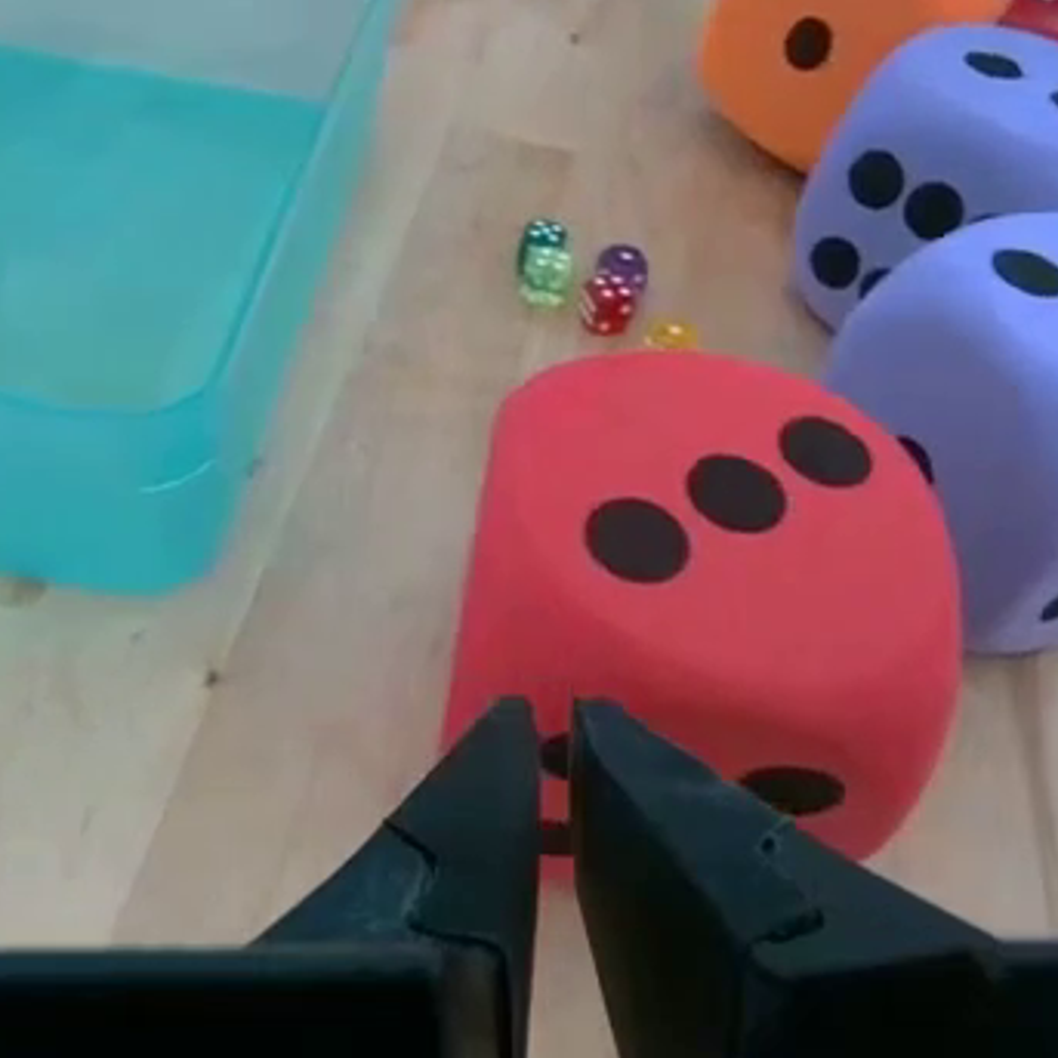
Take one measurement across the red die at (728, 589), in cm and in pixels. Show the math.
Real span ≈ 8.0 cm
Endpoints: (477, 522), (956, 651)
Apparent span = √((956 − 477)² + (651 − 522)²) = 496 px
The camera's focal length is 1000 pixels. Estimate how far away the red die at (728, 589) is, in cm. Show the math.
Distance from the camera = focal length × real span / apparent span = 1000 × 8.0 / 496 = 16.1 cm
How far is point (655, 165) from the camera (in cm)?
38.2
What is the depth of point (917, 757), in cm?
15.7
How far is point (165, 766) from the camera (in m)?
0.213
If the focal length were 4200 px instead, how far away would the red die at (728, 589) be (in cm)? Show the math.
Distance from the camera = focal length × real span / apparent span = 4200 × 8.0 / 496 = 67.7 cm
